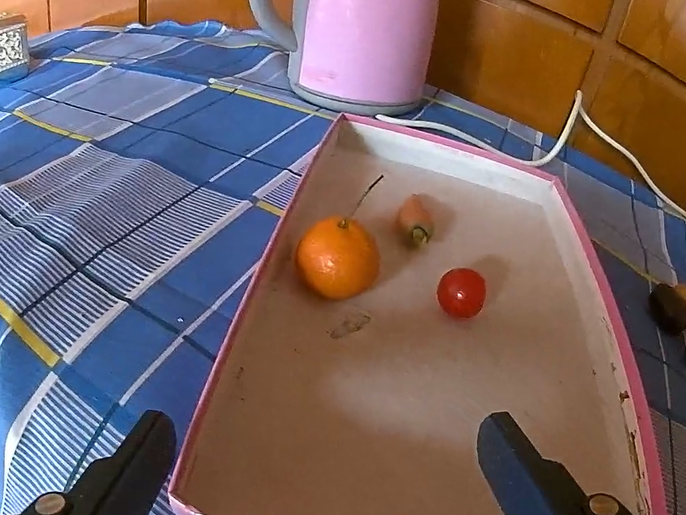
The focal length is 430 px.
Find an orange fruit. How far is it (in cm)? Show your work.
Pixel: (338, 254)
Endpoints: (319, 221), (355, 294)
Size in the image = √((355 - 319)² + (294 - 221)²) = 81 px
Real size ≈ 3.7 cm
Depth = focal length × real size / size in the image = 430 × 3.7 / 81 = 19.6 cm
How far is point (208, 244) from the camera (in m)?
0.223
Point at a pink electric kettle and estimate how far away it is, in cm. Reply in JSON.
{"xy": [357, 44], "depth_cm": 33.3}
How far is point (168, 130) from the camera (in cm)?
32.0
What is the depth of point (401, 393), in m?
0.174
